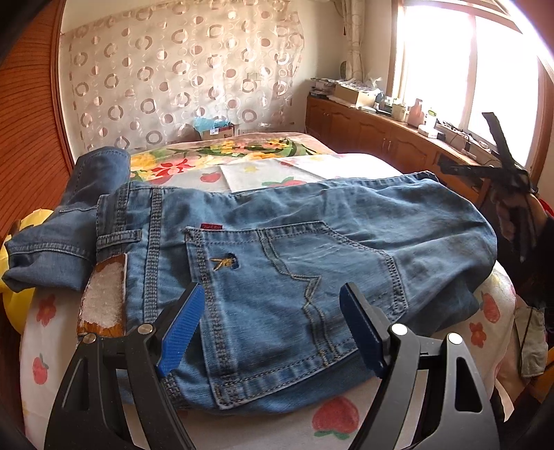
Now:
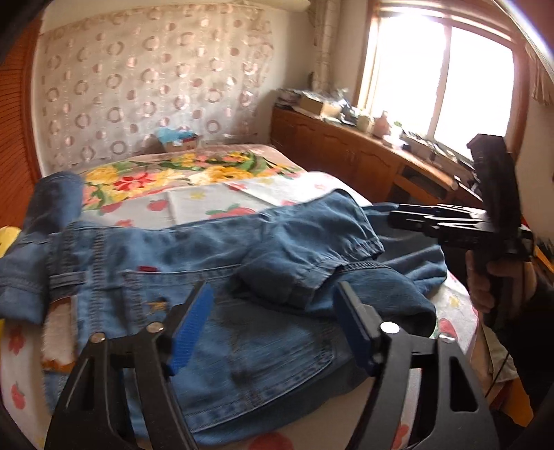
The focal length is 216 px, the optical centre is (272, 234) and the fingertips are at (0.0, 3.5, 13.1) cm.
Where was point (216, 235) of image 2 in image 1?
[278, 200]
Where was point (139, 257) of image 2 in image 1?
[201, 216]
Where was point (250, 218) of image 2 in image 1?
[310, 187]
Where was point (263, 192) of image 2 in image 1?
[315, 168]
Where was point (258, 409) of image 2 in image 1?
[334, 363]
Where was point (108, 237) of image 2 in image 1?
[167, 197]
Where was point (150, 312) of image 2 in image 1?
[215, 268]
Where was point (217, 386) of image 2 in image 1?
[292, 340]
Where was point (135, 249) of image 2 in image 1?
[197, 208]
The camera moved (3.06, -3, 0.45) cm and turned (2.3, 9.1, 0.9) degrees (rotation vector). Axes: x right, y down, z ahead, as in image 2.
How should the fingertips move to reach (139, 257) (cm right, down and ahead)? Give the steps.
In image 1: (201, 216)
Lens distortion: too large to triangulate
Estimated depth ≈ 17.7 cm
Right of the camera ≈ -12.6 cm
Down from the camera ≈ 2.1 cm
Offset = (right, down, depth) - fingertips = (-12.6, 2.1, 17.7) - (0.0, 3.5, 13.1) = (-12.6, -1.4, 4.6) cm
Between the fingers? no
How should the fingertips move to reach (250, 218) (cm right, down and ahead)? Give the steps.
In image 1: (310, 187)
Lens distortion: small
With the camera's turn undone = (310, 187) rotated by (-2.3, -9.1, -0.9) degrees = (274, 196)
Disparity in x = 274 - 250 = 24 px
Pixels from centre = 274 - 272 = 2 px
Depth = (focal length × move right - pixels from centre × move ahead) / disparity = (216 × 3.06 - 2 × 0.45) / 24 = (660.96 - 0.9) / 24 = 660.06 / 24 = 27.5 cm
Right of the camera = (x - centre x) × depth / focal length = (250 - 272) × 27.5 / 216 = -2.8 cm
Down from the camera = (y - centre y) × depth / focal length = (218 - 234) × 27.5 / 216 = -2.0 cm
Offset = (right, down, depth) - fingertips = (-2.8, -2.0, 27.5) - (0.0, 3.5, 13.1) = (-2.8, -5.5, 14.4) cm
Between the fingers? no
